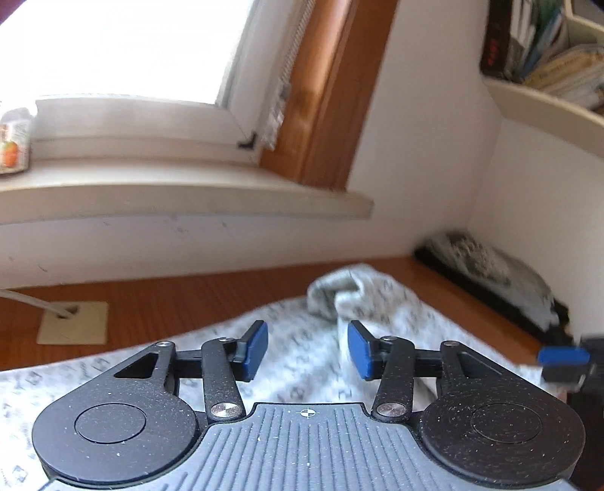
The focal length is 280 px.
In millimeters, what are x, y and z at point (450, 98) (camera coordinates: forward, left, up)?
(434, -270, 309)

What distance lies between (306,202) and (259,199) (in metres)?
0.060

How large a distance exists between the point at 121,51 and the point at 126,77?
0.038 metres

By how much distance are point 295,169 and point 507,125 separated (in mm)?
740

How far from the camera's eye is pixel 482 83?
1.591ft

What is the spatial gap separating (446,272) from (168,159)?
528mm

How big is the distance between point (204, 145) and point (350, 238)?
260 mm

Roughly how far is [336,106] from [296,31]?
0.138 meters

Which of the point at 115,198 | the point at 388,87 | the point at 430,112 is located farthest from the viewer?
the point at 430,112

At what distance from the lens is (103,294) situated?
0.727 feet

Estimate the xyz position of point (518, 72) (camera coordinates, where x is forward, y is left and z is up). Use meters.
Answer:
(0.395, -0.464, 0.416)

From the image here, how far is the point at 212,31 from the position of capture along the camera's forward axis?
0.268m

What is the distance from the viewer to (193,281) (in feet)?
0.961

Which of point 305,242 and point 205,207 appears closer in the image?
point 205,207

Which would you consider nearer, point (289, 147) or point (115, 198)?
point (115, 198)

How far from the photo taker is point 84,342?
166 millimetres

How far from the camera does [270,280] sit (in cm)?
34.2

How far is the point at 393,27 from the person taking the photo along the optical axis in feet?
0.937

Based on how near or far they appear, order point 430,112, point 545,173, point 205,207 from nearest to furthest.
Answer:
1. point 205,207
2. point 430,112
3. point 545,173

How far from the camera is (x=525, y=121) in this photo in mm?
562

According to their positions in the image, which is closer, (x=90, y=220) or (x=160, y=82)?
(x=90, y=220)

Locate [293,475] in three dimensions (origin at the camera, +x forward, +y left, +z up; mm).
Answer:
(43, 3, -41)

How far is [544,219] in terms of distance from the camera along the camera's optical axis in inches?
23.35
